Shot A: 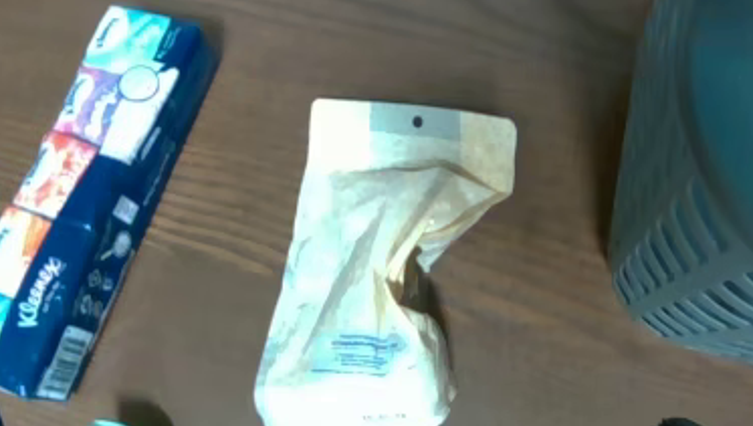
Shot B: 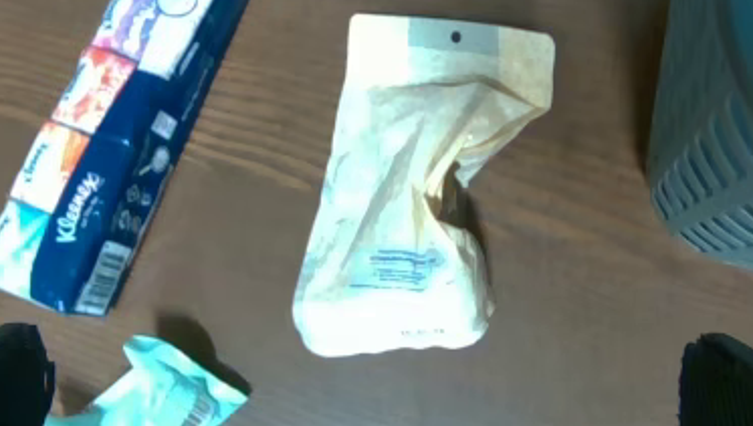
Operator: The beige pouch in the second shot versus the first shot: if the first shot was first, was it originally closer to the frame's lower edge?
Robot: yes
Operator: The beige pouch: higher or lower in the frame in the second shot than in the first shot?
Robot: higher
